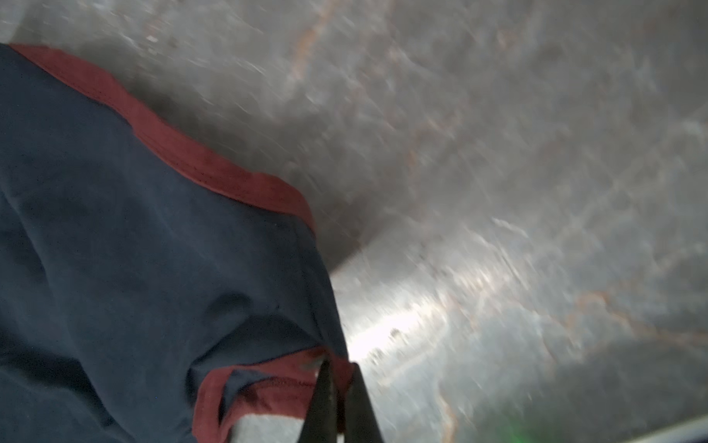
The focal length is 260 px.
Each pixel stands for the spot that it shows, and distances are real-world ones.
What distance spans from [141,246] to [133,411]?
11.0cm

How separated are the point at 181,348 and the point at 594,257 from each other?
249mm

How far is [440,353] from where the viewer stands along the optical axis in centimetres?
16.3

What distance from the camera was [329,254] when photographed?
0.168 m

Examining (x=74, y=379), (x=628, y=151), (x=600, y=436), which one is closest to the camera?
(x=628, y=151)

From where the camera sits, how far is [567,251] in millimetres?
143

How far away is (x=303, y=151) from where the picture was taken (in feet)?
0.533

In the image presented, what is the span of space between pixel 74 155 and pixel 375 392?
0.816 feet

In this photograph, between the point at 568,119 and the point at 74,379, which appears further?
the point at 74,379

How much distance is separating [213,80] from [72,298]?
0.542 ft

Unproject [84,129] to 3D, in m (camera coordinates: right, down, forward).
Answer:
(-0.175, -0.056, 0.163)

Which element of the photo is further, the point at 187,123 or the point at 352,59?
the point at 187,123

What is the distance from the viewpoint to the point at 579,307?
146 mm

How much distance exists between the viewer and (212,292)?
6.37 inches

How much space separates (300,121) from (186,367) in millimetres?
166

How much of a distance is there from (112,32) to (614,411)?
384 mm

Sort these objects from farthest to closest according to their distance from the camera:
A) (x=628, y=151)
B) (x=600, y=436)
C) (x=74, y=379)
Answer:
(x=74, y=379) > (x=600, y=436) > (x=628, y=151)

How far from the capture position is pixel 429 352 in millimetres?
164

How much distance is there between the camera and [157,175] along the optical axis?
157mm

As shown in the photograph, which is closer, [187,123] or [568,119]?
[568,119]

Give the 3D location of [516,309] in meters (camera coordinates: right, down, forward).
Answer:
(0.092, 0.048, 0.152)

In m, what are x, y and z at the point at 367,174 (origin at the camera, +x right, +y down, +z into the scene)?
(0.007, -0.027, 0.157)

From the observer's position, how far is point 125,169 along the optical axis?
0.164 metres
